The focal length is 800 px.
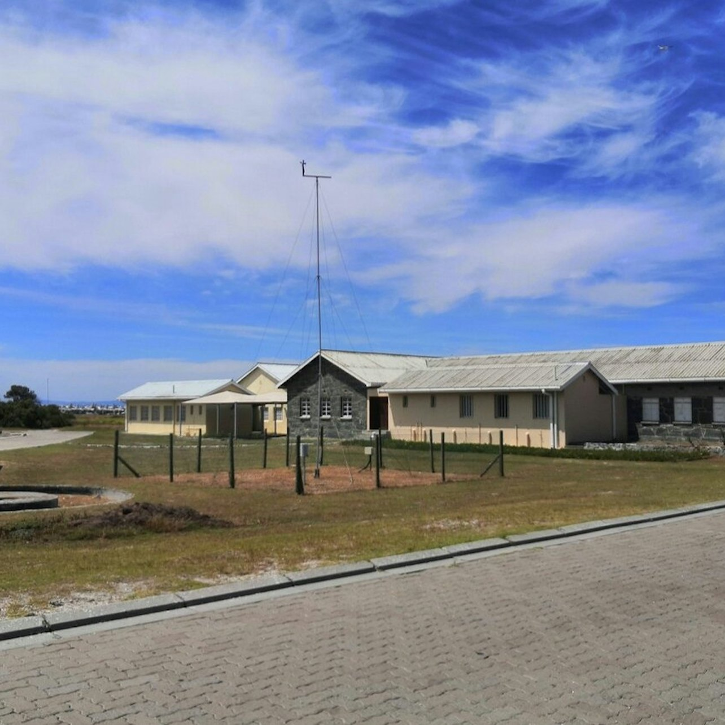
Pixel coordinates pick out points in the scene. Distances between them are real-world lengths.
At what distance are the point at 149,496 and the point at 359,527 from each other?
6.53m

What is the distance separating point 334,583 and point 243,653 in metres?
2.34

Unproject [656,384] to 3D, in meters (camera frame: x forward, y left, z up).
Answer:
(34.78, -12.83, -0.95)

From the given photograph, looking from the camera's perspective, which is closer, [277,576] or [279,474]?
[277,576]

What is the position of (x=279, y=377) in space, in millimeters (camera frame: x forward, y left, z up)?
(55094, 5750, -1033)

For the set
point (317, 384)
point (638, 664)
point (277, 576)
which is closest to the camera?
point (638, 664)

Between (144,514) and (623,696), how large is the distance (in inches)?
359

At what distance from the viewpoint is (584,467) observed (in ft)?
83.6

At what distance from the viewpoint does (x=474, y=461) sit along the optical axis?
27.5 m

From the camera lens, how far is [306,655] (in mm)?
5555

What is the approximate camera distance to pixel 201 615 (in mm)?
6566

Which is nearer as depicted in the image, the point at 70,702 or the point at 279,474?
the point at 70,702

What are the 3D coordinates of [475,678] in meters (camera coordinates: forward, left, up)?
(5.15, -0.73, -2.04)

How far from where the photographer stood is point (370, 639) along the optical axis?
5980mm

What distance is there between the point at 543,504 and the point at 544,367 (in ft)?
76.1

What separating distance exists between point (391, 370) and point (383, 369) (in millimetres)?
475

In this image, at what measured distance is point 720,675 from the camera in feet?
17.2

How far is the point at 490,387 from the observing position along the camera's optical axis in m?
36.7

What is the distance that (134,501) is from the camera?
14984 millimetres

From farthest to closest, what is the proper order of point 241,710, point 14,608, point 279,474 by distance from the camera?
point 279,474 → point 14,608 → point 241,710

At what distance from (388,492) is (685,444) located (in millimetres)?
19382

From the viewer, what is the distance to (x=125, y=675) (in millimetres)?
5094

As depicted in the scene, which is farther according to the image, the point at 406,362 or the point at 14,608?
the point at 406,362
